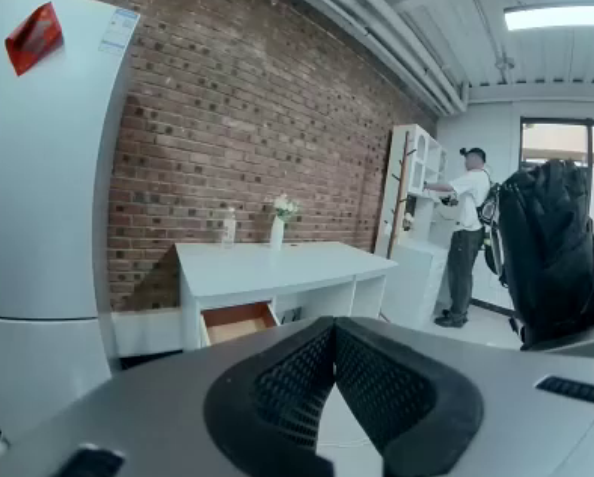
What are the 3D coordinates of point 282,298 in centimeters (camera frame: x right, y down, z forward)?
(-9.7, 39.1, 150.0)

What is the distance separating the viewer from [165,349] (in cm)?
123.9

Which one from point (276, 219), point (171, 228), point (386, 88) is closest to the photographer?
point (171, 228)

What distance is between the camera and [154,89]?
0.92 metres

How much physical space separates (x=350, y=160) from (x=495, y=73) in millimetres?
2299

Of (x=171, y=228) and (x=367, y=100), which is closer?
(x=171, y=228)

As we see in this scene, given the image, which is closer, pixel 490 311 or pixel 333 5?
pixel 333 5

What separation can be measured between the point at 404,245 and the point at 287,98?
1564 mm

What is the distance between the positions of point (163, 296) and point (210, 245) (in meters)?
0.40

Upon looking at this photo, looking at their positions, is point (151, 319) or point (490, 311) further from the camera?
point (490, 311)

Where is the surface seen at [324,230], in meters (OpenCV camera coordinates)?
(0.223, -0.065, 1.822)

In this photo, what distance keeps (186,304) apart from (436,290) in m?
2.07

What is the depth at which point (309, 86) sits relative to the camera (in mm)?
1401

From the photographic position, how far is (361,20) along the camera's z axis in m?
1.27

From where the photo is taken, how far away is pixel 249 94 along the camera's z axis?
3.912 ft

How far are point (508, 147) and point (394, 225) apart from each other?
209.4 centimetres

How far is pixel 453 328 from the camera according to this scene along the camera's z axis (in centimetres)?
184.4

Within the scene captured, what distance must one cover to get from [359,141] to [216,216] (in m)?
1.35

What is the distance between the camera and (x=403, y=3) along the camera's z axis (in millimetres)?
1055

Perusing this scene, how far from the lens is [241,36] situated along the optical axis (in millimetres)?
1043

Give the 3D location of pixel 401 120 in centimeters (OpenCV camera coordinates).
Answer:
(114.4, -130.4, 212.4)

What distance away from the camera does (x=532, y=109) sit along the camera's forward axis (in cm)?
160.9

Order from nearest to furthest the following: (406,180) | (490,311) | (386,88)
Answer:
(406,180) < (386,88) < (490,311)
